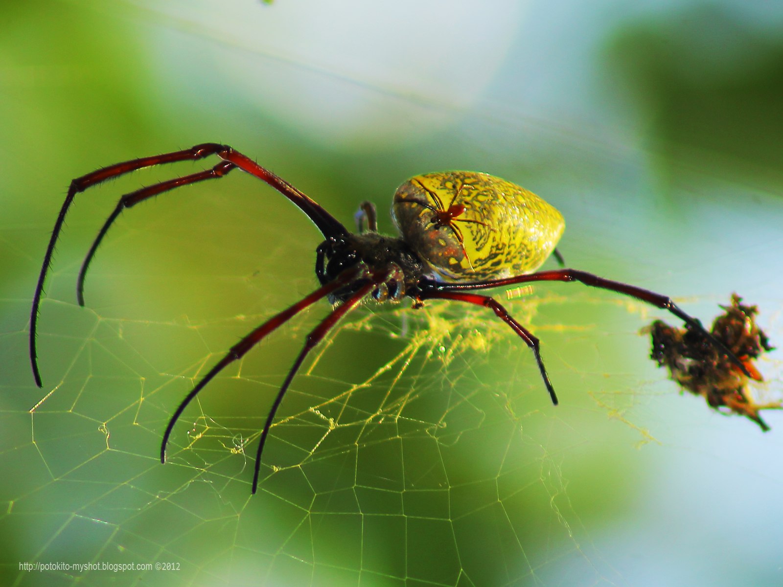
Q: What's the camera depth reading for the spider at 386,263? Answer in centimeters. Reply in plain English.
A: Maybe 8.0 cm.
Q: Camera distance of the surface at 150,98? Answer in centimeters. Reply in plain English.
A: It's roughly 10.4 cm from the lens.
Q: please estimate depth for the surface at 148,442
Answer in centimeters. Reply in plain English.
A: That's 6.3 cm.
Q: For this image, determine the depth of the surface at 186,481. Answer in centimeters. Reply in plain English.
A: It's 6.4 cm away.
